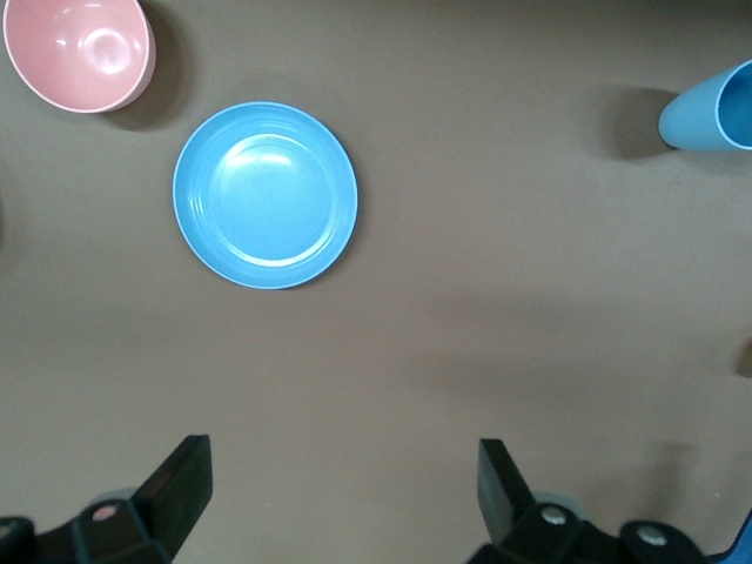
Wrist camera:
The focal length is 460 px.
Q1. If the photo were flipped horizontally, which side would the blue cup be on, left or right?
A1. Left

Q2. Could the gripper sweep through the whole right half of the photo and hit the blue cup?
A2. Yes

